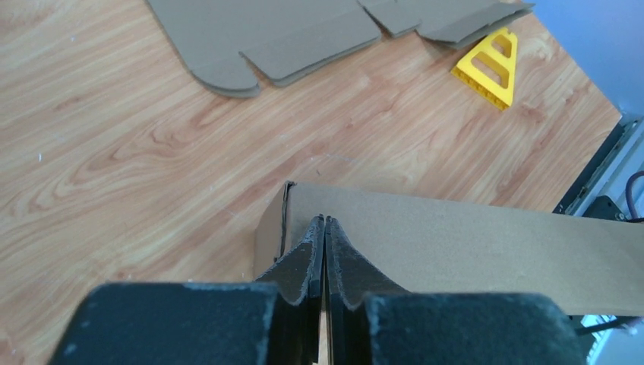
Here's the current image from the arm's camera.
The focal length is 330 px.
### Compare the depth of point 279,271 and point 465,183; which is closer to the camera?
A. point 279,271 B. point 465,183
A.

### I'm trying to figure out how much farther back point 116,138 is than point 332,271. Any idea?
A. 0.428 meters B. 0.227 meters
B.

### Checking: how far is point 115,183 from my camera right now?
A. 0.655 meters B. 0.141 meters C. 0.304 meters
C.

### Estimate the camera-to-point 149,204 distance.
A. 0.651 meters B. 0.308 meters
B.

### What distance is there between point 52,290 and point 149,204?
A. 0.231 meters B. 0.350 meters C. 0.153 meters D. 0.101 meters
D.

